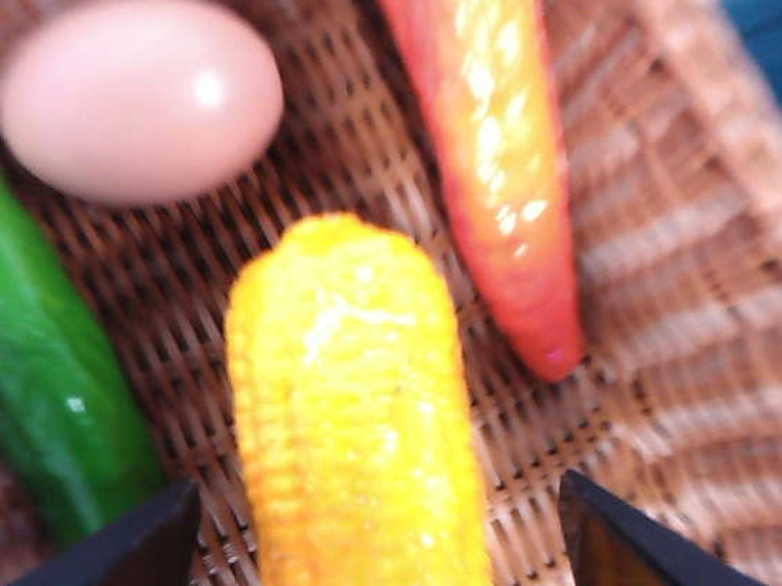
[request] Quick question: the tan egg or the carrot, which is closer to the gripper's fingertips?
[reply] carrot
[request] Select the object farther from the gripper's fingertips: the corn or the green vegetable.
[reply] green vegetable
